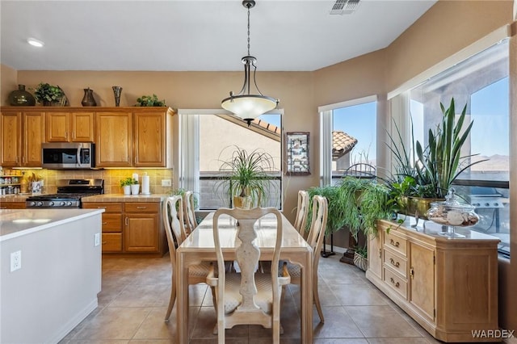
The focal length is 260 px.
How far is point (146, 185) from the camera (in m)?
4.29
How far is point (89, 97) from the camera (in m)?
4.18
